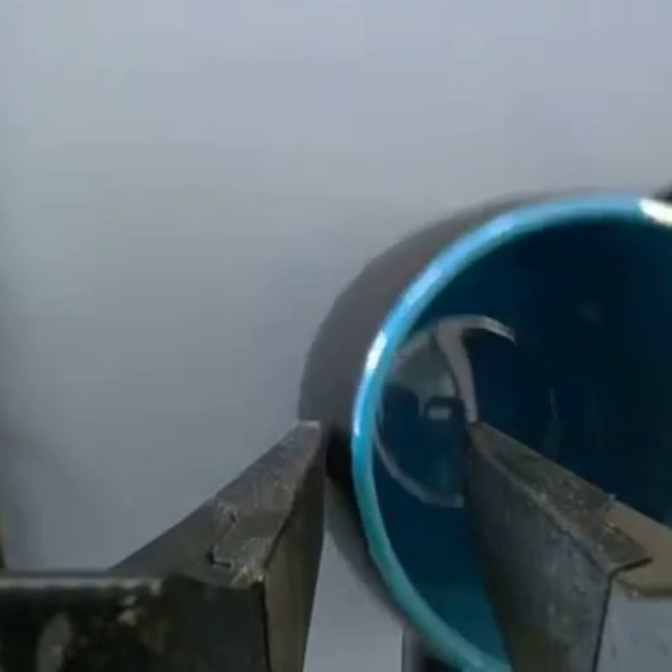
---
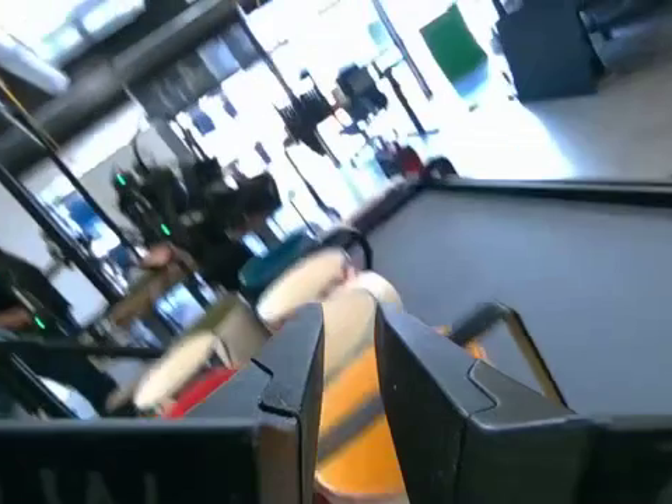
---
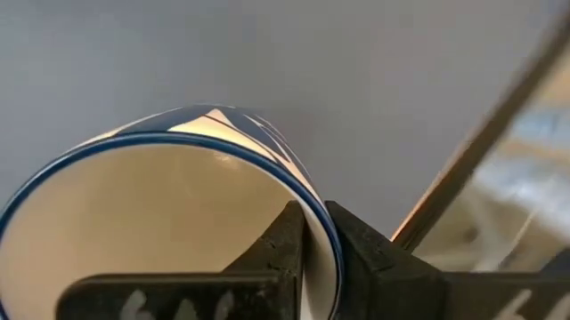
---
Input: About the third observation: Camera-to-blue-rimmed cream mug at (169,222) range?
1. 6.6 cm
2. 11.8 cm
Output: 2.
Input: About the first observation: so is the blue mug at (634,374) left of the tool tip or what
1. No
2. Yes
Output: 1.
